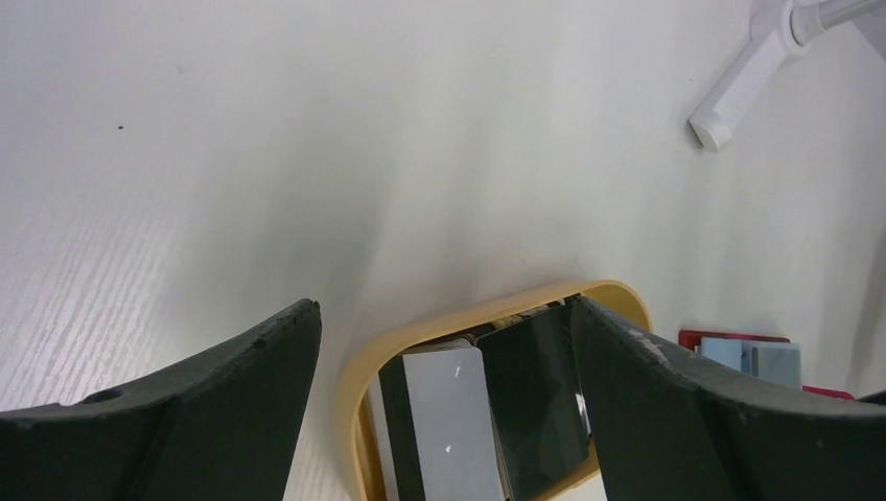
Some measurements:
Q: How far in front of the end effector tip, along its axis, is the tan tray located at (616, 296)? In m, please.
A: Around 0.073 m
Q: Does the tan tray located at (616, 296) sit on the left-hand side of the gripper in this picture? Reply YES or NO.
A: NO
